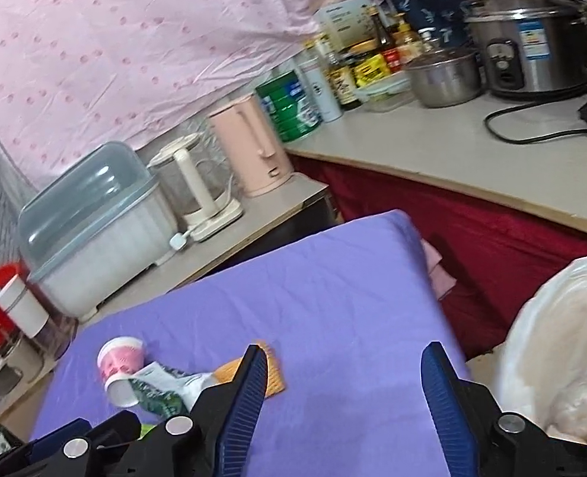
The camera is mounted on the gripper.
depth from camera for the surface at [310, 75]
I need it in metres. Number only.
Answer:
0.966
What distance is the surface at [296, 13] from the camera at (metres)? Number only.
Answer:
1.028
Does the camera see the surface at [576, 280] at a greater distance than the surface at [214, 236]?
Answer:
nope
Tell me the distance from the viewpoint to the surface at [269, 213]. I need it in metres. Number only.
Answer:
0.811
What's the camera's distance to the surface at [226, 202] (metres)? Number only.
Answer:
0.887
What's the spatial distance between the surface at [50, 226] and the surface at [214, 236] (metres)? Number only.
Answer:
0.414
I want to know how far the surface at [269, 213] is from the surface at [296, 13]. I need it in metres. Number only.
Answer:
0.702
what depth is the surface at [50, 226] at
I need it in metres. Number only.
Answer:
0.738
